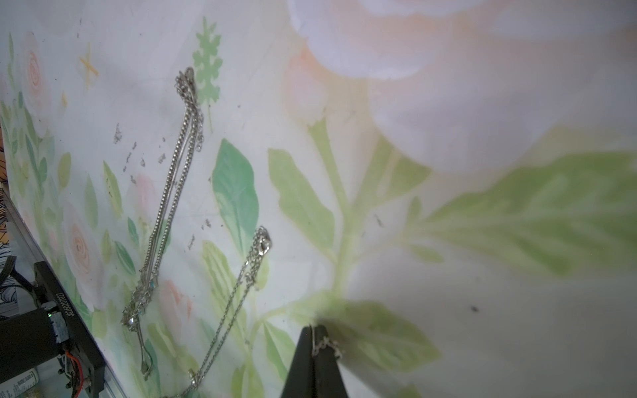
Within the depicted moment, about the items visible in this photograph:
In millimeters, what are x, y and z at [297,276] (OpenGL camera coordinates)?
(-7, -29, -102)

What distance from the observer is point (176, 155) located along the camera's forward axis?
0.133 m

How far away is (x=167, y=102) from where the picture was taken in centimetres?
13.1

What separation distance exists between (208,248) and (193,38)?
0.343 feet

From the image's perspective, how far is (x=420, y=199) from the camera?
7.3 centimetres

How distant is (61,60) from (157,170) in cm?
16.2

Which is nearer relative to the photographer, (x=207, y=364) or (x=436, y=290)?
(x=436, y=290)

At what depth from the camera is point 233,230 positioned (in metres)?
0.119

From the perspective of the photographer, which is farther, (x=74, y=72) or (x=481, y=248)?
(x=74, y=72)

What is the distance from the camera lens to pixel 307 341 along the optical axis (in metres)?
0.081

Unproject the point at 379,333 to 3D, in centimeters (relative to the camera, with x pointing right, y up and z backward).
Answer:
(2.6, -4.5, -8.7)

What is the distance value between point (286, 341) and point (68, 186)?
0.282m

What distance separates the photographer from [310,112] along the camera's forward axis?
3.45 inches

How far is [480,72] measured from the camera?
61 mm

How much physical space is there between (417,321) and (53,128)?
1.177 ft

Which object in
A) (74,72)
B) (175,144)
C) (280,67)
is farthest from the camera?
(74,72)

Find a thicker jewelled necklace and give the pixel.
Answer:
(165,206)

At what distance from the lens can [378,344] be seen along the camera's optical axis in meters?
0.087
